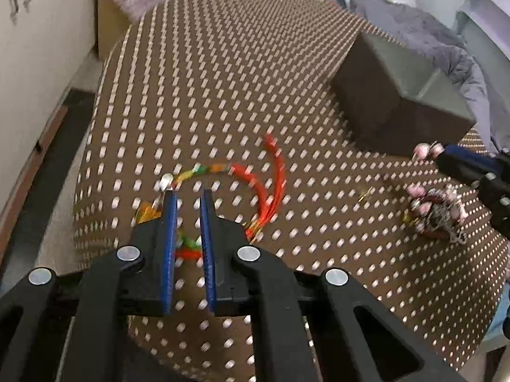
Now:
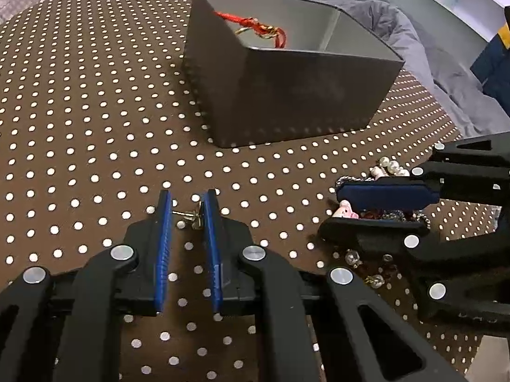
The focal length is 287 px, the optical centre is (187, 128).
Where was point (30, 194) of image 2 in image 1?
[242, 156]
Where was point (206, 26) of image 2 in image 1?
[367, 66]
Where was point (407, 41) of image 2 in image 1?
[476, 94]
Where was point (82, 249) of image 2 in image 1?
[284, 201]
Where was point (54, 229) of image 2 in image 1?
[265, 185]
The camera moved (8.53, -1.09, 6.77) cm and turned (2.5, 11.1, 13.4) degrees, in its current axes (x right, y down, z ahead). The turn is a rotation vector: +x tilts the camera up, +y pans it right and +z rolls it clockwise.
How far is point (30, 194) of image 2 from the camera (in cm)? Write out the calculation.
Match in image 1: (242, 156)
Lens distortion: too large to triangulate
Depth by eye ≈ 12.8 cm
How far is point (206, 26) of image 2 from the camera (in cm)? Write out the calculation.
Match in image 1: (367, 66)
Lens distortion: too large to triangulate
Depth by eye ≈ 16.7 cm
